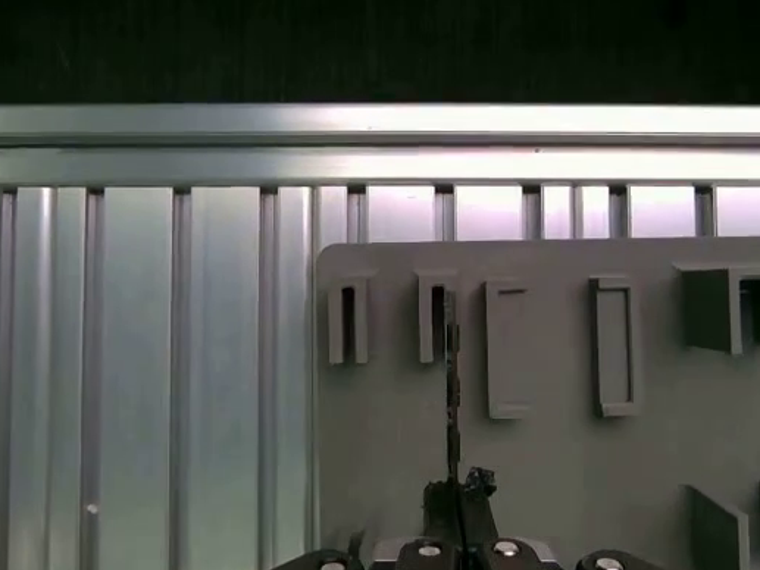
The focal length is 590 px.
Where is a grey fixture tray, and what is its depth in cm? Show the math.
Position in the image: (626, 400)
Endpoints: (576, 241), (576, 560)
Span in the image = 560 - 241 = 319 px
Physical span ≈ 13.9 cm
Distance from the camera = focal length × physical span / span in the image = 590 × 13.9 / 319 = 25.7 cm
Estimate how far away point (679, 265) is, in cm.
25.8
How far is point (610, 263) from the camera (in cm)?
25.7
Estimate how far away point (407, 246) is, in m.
0.26
